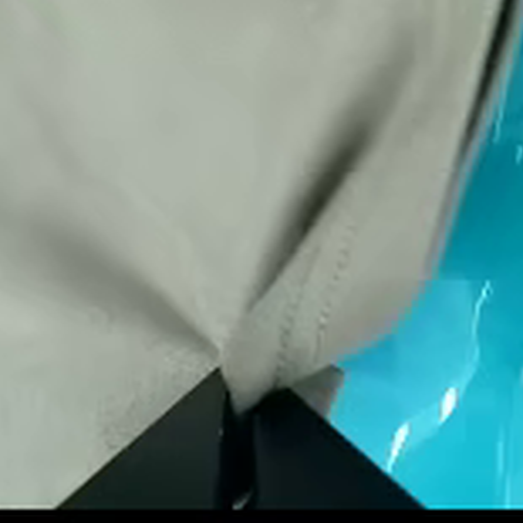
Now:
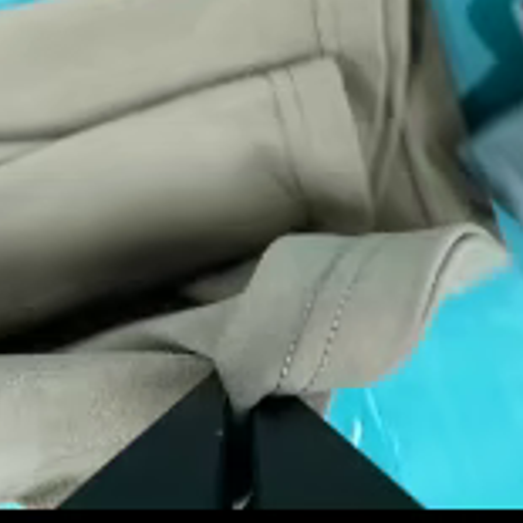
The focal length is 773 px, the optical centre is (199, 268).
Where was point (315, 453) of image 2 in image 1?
on the gripper
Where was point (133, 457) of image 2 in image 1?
on the gripper
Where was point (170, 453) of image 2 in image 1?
on the gripper
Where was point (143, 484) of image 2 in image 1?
on the gripper
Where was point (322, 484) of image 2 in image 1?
on the gripper
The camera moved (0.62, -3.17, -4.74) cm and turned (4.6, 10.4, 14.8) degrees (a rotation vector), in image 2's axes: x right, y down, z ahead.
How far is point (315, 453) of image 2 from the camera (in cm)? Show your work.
Match in image 1: it moves with the camera, so can't triangulate
Estimated depth ~ 14.3 cm
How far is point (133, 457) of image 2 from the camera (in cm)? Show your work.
Match in image 1: it moves with the camera, so can't triangulate
Estimated depth ~ 14.3 cm
